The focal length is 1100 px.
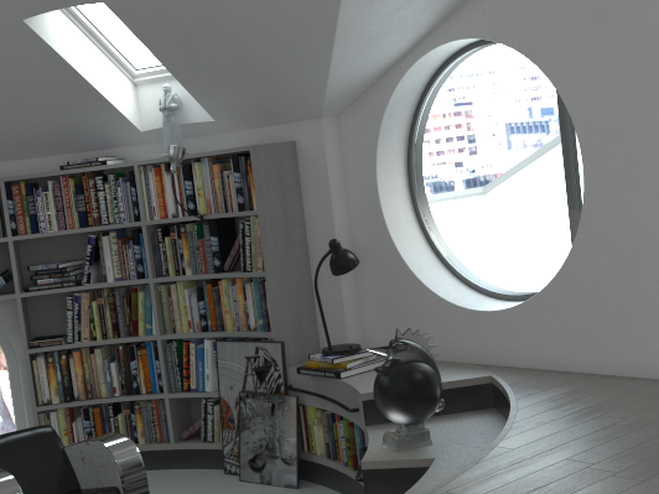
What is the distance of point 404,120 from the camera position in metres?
6.53

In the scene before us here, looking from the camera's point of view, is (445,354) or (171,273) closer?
(445,354)

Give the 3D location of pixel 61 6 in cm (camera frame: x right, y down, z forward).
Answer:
(-151, -135, 617)

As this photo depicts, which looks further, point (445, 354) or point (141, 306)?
point (141, 306)

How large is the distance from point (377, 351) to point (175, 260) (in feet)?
7.78

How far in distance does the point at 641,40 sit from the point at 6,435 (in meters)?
3.66

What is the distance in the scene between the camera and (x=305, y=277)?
22.5 feet

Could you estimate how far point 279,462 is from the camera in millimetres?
6594

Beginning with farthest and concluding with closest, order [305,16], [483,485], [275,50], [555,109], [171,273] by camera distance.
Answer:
[555,109] → [171,273] → [275,50] → [305,16] → [483,485]

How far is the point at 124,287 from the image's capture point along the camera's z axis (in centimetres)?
736

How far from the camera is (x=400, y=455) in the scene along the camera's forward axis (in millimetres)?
5071

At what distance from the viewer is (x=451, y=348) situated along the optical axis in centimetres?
623

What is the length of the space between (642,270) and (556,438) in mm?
1188

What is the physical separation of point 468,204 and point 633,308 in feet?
67.7

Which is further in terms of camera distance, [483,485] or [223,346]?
[223,346]

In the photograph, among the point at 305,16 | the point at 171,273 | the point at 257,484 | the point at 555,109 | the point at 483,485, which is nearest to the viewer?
the point at 483,485

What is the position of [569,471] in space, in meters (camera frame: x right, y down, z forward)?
(0.86, 0.81, 3.97)

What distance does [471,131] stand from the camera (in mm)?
35610

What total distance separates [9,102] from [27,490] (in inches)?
105

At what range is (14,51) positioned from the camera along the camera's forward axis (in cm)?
653

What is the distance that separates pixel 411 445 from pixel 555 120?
31.2 meters

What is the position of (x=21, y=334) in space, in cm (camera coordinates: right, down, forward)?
(-204, 58, 723)

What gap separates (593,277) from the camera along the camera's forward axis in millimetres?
5431
